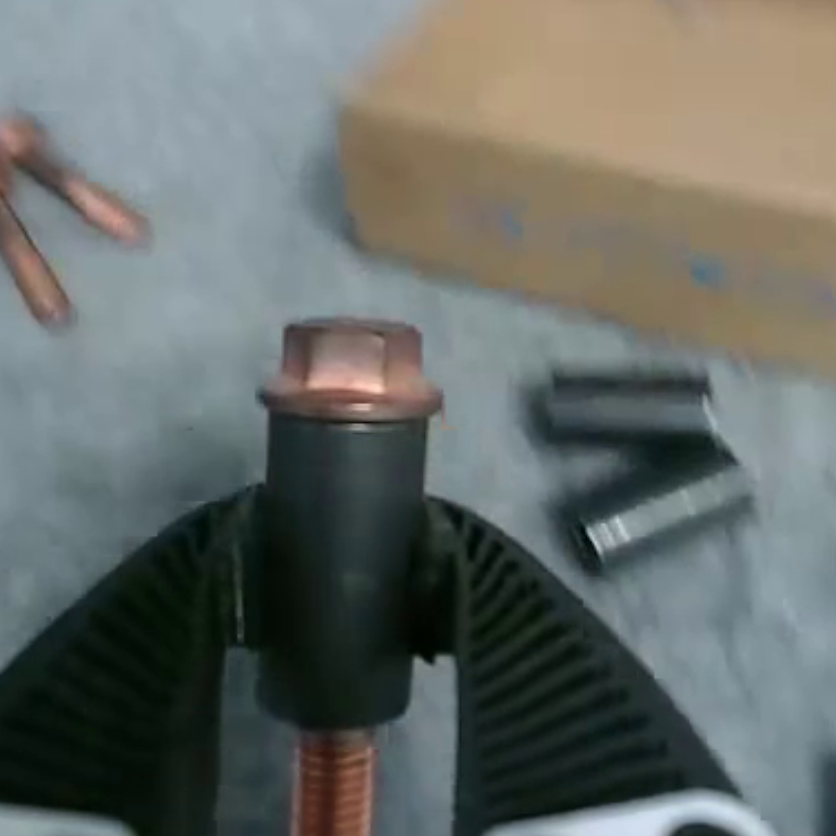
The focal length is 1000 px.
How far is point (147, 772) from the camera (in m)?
0.08
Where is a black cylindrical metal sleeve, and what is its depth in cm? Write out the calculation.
Location: (342, 500)
Endpoints: (331, 727), (345, 421)
Apparent size = √((345 − 331)² + (727 − 421)²) = 306 px
Actual size ≈ 3.5 cm
Depth = focal length × actual size / apparent size = 1000 × 3.5 / 306 = 11.4 cm
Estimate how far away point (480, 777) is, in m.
0.08
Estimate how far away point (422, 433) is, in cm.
11.8
